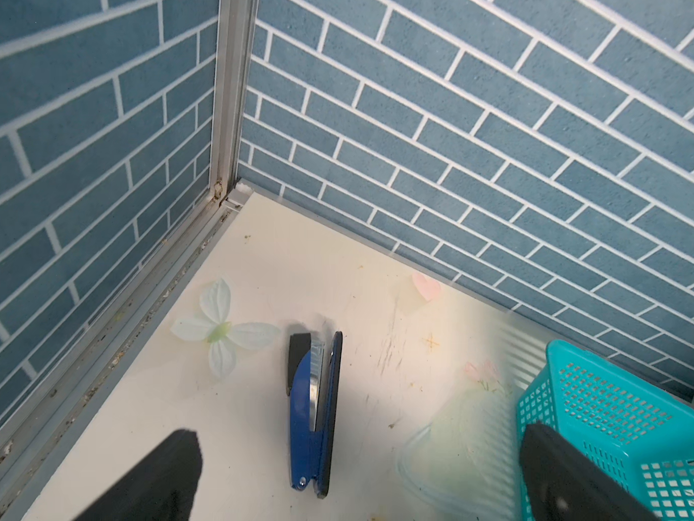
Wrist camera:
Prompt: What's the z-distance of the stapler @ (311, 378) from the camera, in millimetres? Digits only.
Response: 377

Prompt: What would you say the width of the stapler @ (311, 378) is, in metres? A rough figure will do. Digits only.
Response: 0.05

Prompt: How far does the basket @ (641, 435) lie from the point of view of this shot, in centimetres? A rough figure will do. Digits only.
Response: 48

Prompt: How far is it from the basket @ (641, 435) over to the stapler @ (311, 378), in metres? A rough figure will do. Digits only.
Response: 0.48

